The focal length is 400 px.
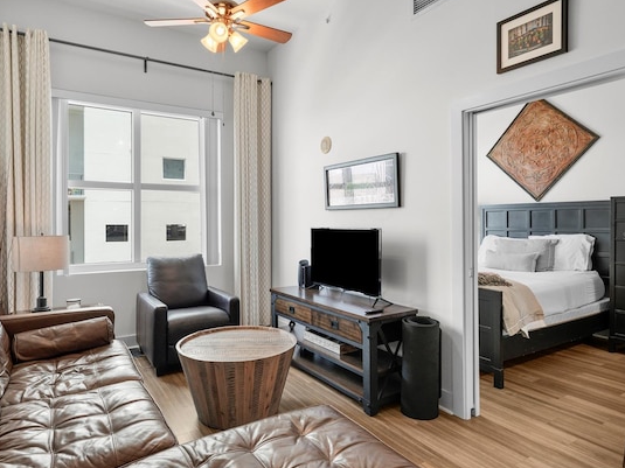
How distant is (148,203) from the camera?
163 inches

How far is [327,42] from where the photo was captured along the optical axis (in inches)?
150

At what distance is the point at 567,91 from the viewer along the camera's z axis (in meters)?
2.21

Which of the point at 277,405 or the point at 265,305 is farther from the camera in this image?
the point at 265,305

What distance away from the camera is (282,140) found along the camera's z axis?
4559mm

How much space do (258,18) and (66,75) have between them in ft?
6.15

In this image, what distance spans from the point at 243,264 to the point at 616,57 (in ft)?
11.4

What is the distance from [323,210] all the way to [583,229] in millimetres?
3010

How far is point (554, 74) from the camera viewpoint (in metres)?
2.17

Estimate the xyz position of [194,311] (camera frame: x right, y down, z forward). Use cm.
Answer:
(-106, 69, 356)

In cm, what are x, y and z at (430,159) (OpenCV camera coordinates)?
(81, -52, 285)

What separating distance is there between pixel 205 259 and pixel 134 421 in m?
2.95

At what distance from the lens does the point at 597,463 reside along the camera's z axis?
216 cm

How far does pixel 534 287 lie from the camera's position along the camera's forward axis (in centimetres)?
372

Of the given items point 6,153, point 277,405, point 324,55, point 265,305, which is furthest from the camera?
point 265,305

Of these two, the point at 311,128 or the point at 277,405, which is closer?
the point at 277,405

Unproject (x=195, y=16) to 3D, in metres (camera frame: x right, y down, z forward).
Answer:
(-1.14, -2.11, 3.88)

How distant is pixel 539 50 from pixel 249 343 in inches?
92.9

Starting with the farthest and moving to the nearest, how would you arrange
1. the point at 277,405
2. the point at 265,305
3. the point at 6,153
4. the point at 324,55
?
1. the point at 265,305
2. the point at 324,55
3. the point at 6,153
4. the point at 277,405

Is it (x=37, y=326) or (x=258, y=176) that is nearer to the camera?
(x=37, y=326)

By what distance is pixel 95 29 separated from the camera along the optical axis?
3708mm

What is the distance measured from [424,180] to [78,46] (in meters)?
3.29

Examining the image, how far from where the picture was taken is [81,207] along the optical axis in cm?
380
